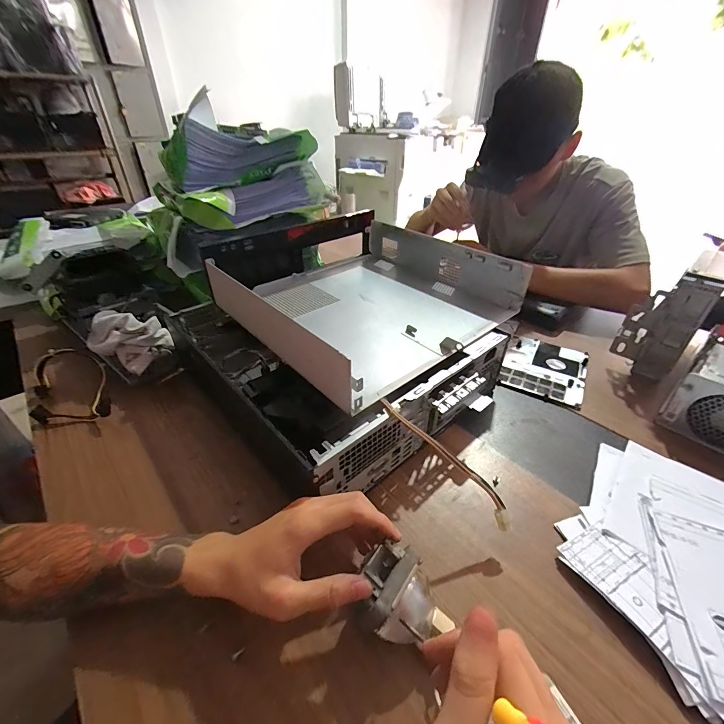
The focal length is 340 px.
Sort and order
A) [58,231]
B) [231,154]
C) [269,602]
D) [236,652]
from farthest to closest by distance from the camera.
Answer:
1. [58,231]
2. [231,154]
3. [236,652]
4. [269,602]

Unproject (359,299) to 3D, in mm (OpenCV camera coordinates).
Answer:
(-4, -98, 539)

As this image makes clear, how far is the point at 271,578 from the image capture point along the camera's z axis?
9.72 inches

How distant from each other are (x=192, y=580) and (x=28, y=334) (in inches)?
29.66

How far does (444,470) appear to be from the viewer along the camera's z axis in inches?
16.04

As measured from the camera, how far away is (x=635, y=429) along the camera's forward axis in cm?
47.2

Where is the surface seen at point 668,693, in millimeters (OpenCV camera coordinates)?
(222, 240, 249)

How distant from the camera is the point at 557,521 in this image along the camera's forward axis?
0.359 m

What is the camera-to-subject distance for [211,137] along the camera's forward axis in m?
0.630

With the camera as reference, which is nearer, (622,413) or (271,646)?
(271,646)

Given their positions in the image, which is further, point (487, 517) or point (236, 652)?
point (487, 517)

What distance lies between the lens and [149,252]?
79.3 centimetres

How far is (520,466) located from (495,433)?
0.182 ft

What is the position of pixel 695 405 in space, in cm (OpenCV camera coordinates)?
(42.4, 5.6, 43.7)

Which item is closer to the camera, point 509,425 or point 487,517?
point 487,517

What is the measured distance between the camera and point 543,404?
50.7 cm

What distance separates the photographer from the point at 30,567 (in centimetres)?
27.4

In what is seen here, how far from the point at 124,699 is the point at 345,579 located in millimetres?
183

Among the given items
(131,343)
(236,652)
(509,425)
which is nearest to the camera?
(236,652)

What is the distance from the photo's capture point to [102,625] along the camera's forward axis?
29.1cm

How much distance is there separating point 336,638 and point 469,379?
292 mm

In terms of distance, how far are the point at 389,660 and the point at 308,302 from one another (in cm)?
48.2

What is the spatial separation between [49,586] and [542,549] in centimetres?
42.8
